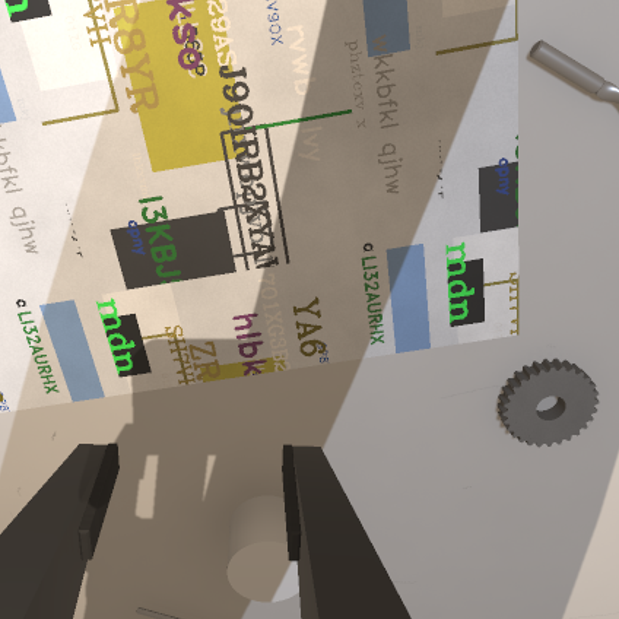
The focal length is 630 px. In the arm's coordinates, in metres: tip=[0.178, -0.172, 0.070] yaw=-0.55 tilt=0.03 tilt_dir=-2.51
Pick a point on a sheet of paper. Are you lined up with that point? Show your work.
Sheet of paper: pixel (107, 156)
Spot straight below the gripper: (224, 273)
Offset right in the image ~ -0.043 m
Offset up in the image ~ 0.046 m
Image right, in the arm's axes = (cos(yaw), sin(yaw)) = (cos(-0.55), sin(-0.55)) = (0.853, -0.523)
Image up, in the arm's axes = (-sin(yaw), cos(yaw)) = (0.523, 0.853)
Move = offset right * image right + offset up * image up = -0.043 * (0.853, -0.523) + 0.046 * (0.523, 0.853) = (-0.013, 0.062) m
Target = tip + move = (0.178, -0.172) + (-0.013, 0.062) = (0.165, -0.110) m
Distance to move = sqrt((-0.013)**2 + 0.062**2) = 0.063 m
Lined up (within 0.02 m)? 0.063 >= 0.02, so no
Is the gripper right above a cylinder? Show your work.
Cylinder: pixel (260, 551)
Spot straight below the gripper: (224, 273)
Offset right in the image ~ 0.018 m
Offset up in the image ~ -0.121 m
Image right, in the arm's axes = (cos(yaw), sin(yaw)) = (cos(-0.55), sin(-0.55)) = (0.853, -0.523)
Image up, in the arm's axes = (-sin(yaw), cos(yaw)) = (0.523, 0.853)
Move = offset right * image right + offset up * image up = 0.018 * (0.853, -0.523) + (-0.121) * (0.523, 0.853) = (-0.048, -0.113) m
Target = tip + move = (0.178, -0.172) + (-0.048, -0.113) = (0.130, -0.285) m
Distance to move = sqrt((-0.048)**2 + (-0.113)**2) = 0.123 m
Lined up (within 0.02 m)? 0.123 >= 0.02, so no
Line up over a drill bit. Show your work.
Drill bit: pixel (597, 85)
Spot straight below the gripper: (224, 273)
Offset right in the image ~ 0.132 m
Offset up in the image ~ 0.076 m
Image right, in the arm's axes = (cos(yaw), sin(yaw)) = (cos(-0.55), sin(-0.55)) = (0.853, -0.523)
Image up, in the arm's axes = (-sin(yaw), cos(yaw)) = (0.523, 0.853)
Move = offset right * image right + offset up * image up = 0.132 * (0.853, -0.523) + 0.076 * (0.523, 0.853) = (0.152, -0.004) m
Target = tip + move = (0.178, -0.172) + (0.152, -0.004) = (0.330, -0.176) m
Distance to move = sqrt(0.152**2 + (-0.004)**2) = 0.152 m
Lined up to begin with (within 0.02 m)? 0.152 >= 0.02, so no
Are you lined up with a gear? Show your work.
Gear: pixel (540, 387)
Spot straight below the gripper: (224, 273)
Offset right in the image ~ 0.136 m
Offset up in the image ~ -0.047 m
Image right, in the arm's axes = (cos(yaw), sin(yaw)) = (cos(-0.55), sin(-0.55)) = (0.853, -0.523)
Image up, in the arm's axes = (-sin(yaw), cos(yaw)) = (0.523, 0.853)
Move = offset right * image right + offset up * image up = 0.136 * (0.853, -0.523) + (-0.047) * (0.523, 0.853) = (0.091, -0.111) m
Target = tip + move = (0.178, -0.172) + (0.091, -0.111) = (0.269, -0.283) m
Distance to move = sqrt(0.091**2 + (-0.111)**2) = 0.144 m
Lined up (within 0.02 m)? 0.144 >= 0.02, so no
